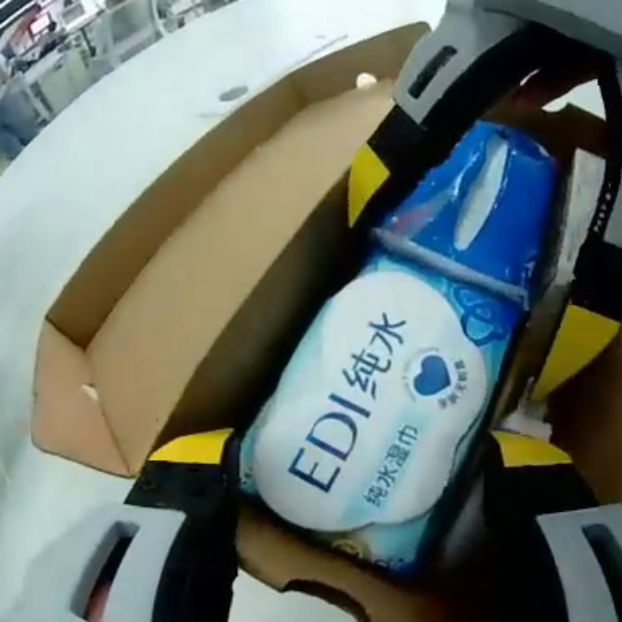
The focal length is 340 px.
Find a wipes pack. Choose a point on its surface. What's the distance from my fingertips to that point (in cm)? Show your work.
Where the fingertips would meet: pixel (347, 425), depth ≈ 12.4 cm
Wipes pack: pixel (356, 449), depth ≈ 11.7 cm
Forward = object depth − fingertip depth = 11.7 − 12.4 = -0.7 cm
Right of the fingertips ≈ 0.3 cm
Down from the fingertips ≈ 0.7 cm
Straight-line distance = √(forward² + right² + down²) = √((-0.7)² + 0.3² + 0.7²) = 1.0 cm
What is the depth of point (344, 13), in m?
0.52
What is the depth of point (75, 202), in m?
0.30
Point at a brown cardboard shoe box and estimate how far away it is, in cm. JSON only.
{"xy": [194, 298], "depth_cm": 14.5}
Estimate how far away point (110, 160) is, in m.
0.33
